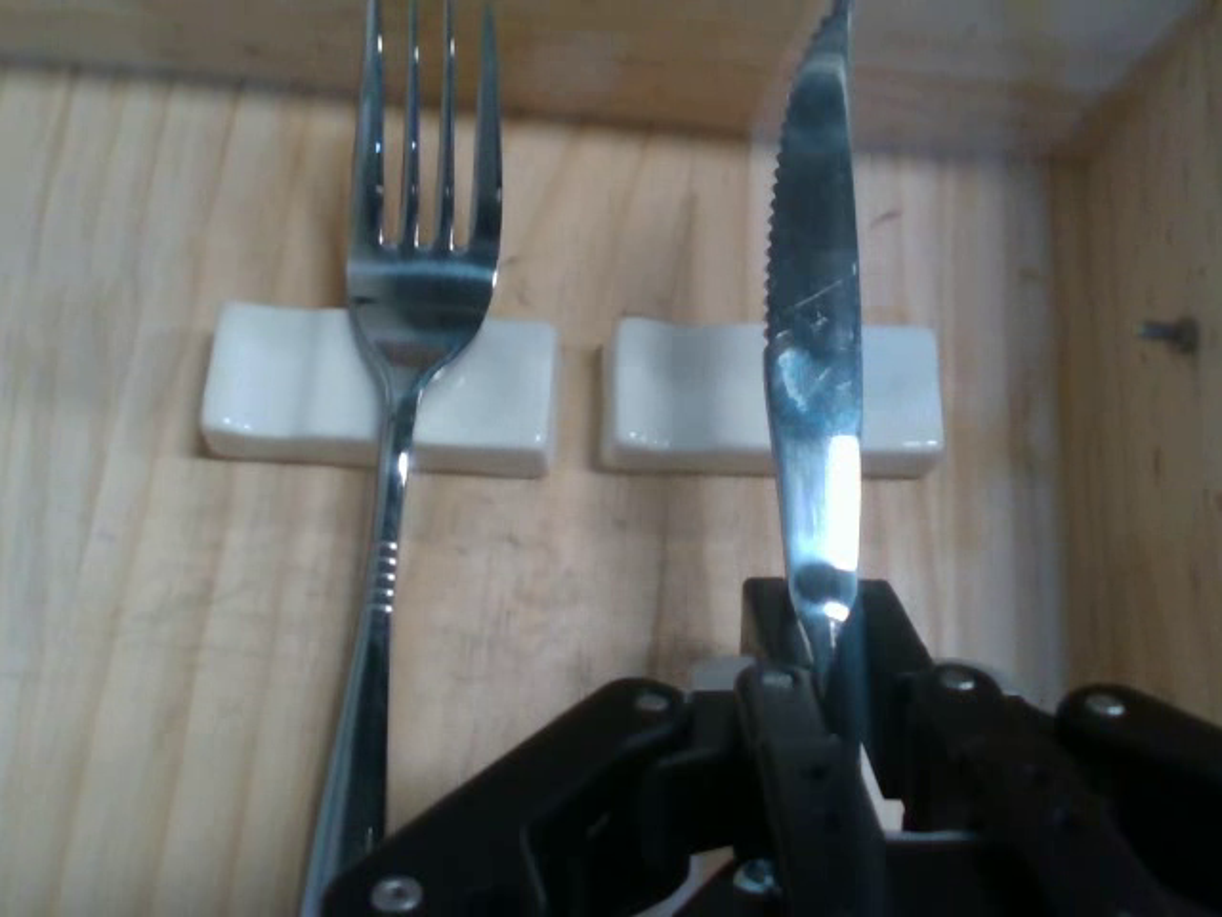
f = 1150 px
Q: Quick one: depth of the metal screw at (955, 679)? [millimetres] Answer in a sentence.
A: The metal screw at (955, 679) is at a depth of 141 millimetres.
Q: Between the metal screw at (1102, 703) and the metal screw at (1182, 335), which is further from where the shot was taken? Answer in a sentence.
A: Between the metal screw at (1102, 703) and the metal screw at (1182, 335), the one that lies farther from the camera is the metal screw at (1182, 335).
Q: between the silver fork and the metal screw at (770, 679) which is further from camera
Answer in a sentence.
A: Measured from the camera, the farther of the silver fork and the metal screw at (770, 679) is the silver fork.
